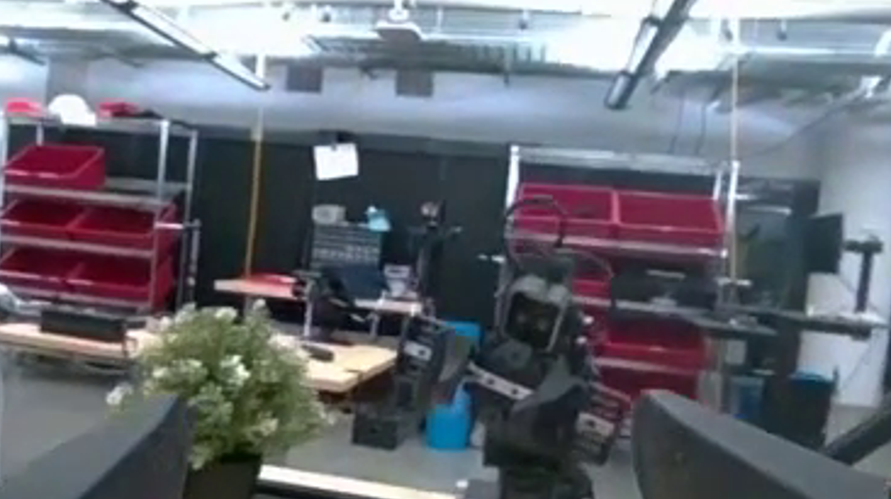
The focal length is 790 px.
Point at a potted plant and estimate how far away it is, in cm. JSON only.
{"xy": [217, 359], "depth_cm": 73.6}
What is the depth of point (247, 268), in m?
4.826
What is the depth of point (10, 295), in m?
2.810
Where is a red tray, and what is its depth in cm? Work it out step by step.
Pixel: (54, 166)
Endpoints: (6, 166), (103, 166)
Apparent size = 103 − 6 = 97 px
Real size ≈ 61.2 cm
Distance = focal length × real size ÷ apparent size = 790 × 61.2 ÷ 97 = 498.4 cm
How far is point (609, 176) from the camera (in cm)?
465.2
